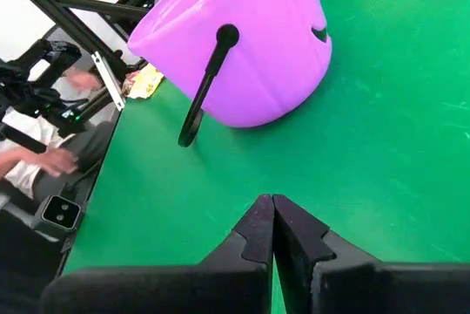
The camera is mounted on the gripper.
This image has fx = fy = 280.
Input: So how far away from us is the purple bucket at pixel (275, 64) in this picture? [cm]
Output: It's about 23.3cm away.
